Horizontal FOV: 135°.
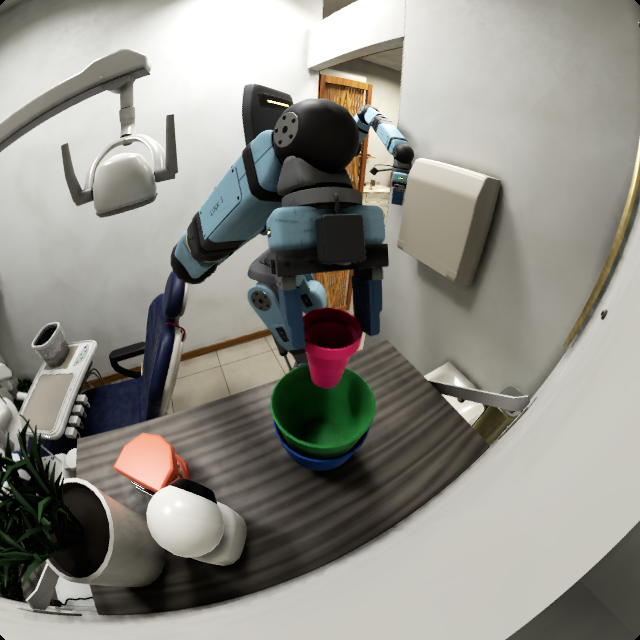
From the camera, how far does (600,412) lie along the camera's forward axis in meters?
0.022

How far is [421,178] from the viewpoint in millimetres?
741

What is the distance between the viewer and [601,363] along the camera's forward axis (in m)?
0.040

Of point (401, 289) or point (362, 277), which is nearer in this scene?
point (362, 277)

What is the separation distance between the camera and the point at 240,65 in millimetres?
1045

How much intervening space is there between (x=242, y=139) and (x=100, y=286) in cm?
133.6

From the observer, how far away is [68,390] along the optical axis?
33.31 inches

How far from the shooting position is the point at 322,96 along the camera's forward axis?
138.7cm

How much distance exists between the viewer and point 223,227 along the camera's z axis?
0.295 metres

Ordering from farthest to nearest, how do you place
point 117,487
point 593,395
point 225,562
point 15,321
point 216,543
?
point 15,321 > point 117,487 > point 225,562 > point 216,543 > point 593,395

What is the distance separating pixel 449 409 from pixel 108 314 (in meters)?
2.069

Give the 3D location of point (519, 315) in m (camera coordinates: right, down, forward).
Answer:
(0.623, -0.014, 0.687)

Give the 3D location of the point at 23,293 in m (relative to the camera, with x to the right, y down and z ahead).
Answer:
(-2.038, -0.182, 1.043)

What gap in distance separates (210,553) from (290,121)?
403 millimetres

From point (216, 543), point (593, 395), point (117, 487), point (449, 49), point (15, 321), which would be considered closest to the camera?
point (593, 395)

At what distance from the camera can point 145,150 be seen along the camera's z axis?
3.645 ft

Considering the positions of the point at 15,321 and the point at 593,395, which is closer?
the point at 593,395

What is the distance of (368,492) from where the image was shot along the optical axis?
30.7 cm

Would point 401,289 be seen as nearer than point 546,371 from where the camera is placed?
No

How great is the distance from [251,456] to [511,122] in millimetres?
1009

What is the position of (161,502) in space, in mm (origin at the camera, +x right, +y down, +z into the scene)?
(-134, 155, 165)

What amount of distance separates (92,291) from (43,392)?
81.7 centimetres

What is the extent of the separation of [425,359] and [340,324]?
39.06 inches
